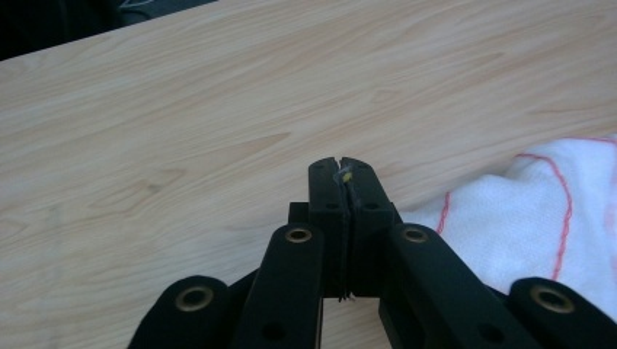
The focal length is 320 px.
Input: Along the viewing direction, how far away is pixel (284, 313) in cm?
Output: 4.9
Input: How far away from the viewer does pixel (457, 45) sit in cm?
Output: 24.7
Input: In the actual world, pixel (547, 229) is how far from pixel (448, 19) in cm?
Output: 19.4
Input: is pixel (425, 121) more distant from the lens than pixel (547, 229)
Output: yep
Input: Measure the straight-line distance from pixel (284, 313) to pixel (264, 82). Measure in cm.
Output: 21.7
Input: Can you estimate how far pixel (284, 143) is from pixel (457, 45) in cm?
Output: 16.1
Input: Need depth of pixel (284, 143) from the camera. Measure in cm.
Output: 20.9
